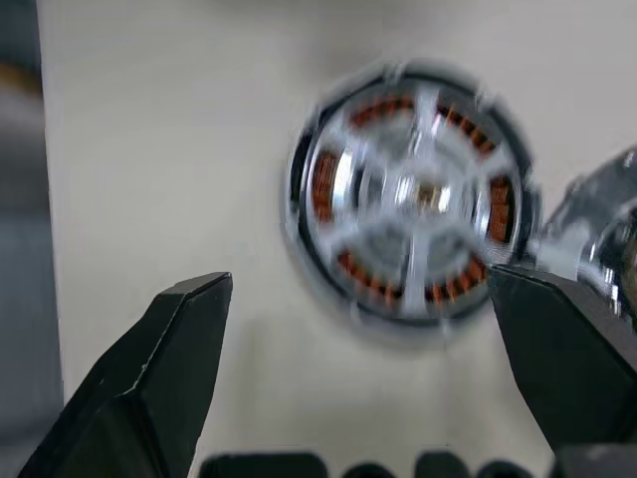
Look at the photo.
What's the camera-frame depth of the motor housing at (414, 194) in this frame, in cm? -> 15.5
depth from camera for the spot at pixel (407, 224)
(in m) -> 0.153
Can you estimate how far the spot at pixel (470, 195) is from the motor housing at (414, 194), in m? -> 0.023
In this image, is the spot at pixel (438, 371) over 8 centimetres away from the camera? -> yes
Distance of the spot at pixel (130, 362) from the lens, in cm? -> 6.1
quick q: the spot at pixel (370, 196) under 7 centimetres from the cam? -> no
